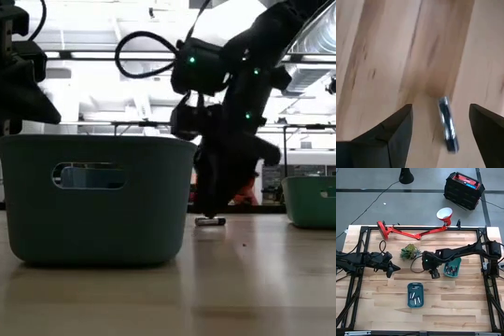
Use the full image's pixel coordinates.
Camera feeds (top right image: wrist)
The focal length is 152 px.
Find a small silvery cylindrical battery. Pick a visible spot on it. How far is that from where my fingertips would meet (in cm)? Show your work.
Where the fingertips would meet: at (442, 110), depth ≈ 10.9 cm
Small silvery cylindrical battery: at (447, 124), depth ≈ 12.1 cm
Forward = object depth − fingertip depth = 12.1 − 10.9 = 1.2 cm
Right of the fingertips ≈ 0.5 cm
Down from the fingertips ≈ 1.4 cm
Distance = √(forward² + right² + down²) = √(1.2² + 0.5² + 1.4²) = 1.9 cm
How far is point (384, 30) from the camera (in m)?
0.12
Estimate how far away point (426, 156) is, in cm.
12.4
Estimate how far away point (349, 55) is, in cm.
12.2
